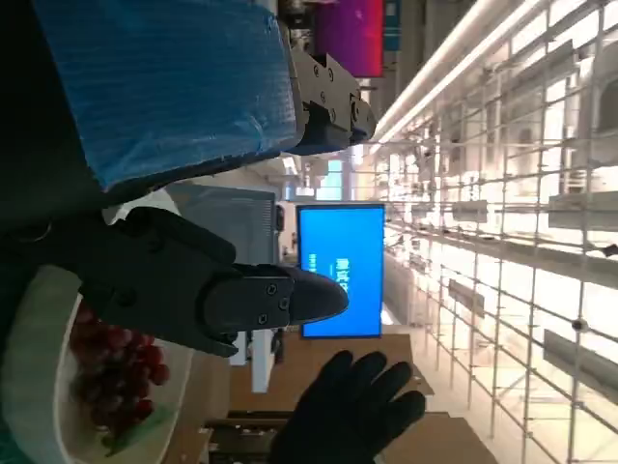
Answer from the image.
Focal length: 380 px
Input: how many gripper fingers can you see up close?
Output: there are two gripper fingers.
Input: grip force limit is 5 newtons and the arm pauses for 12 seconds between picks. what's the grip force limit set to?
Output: 5 newtons
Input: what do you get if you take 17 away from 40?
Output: 40 minus 17 is 23.
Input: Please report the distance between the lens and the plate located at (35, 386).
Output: 0.21 m
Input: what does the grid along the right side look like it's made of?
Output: metal, probably
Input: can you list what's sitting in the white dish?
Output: there are some red grapes and something green and leafy.
